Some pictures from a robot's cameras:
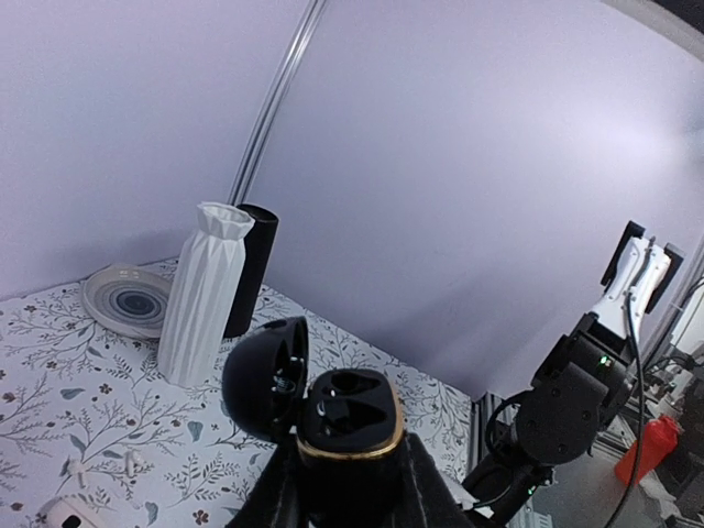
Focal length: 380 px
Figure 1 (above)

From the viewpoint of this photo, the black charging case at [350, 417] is 8 centimetres away.
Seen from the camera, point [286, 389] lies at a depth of 9 centimetres.
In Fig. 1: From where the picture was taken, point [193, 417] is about 41 centimetres away.
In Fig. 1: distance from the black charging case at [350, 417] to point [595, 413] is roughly 21 centimetres
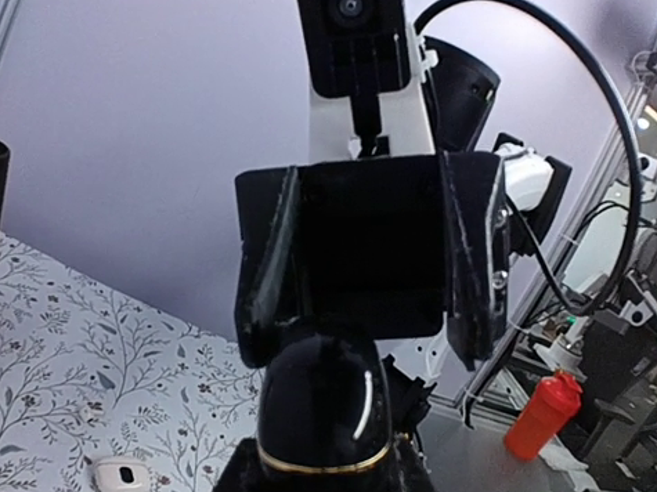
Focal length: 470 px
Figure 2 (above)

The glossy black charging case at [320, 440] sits 6 centimetres from the camera.
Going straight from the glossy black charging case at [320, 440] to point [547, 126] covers 77 centimetres.
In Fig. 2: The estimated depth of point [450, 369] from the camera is 84 centimetres.
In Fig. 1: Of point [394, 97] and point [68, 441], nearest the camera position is point [68, 441].
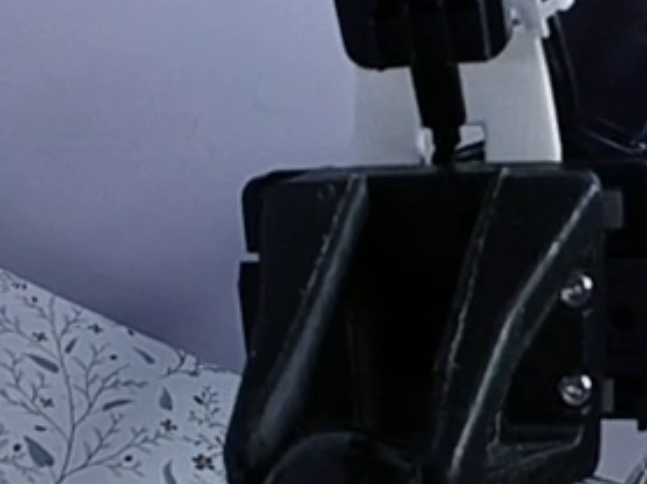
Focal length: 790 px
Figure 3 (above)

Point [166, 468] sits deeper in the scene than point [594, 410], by 43 centimetres.
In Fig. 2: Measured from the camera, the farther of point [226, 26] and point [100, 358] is point [226, 26].
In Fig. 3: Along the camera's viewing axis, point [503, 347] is 12 centimetres out.
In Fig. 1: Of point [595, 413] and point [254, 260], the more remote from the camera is point [254, 260].
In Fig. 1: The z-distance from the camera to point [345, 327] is 86 centimetres.
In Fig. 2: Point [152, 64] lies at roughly 64 centimetres from the camera.
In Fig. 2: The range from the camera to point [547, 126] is 71 centimetres.
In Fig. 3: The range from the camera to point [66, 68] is 71 centimetres.
